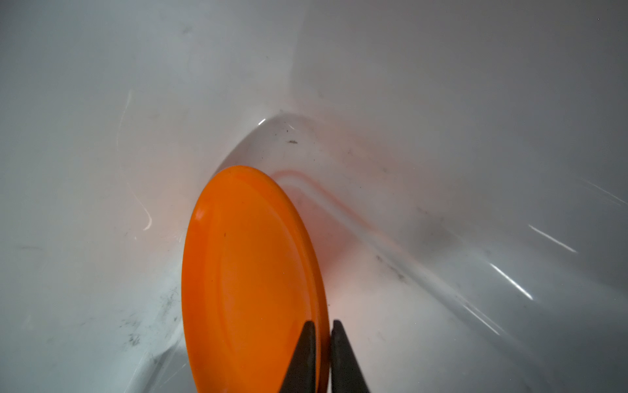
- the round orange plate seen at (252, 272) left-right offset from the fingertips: Left: 0.042 metres.
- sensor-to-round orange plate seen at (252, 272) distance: 0.141 metres.
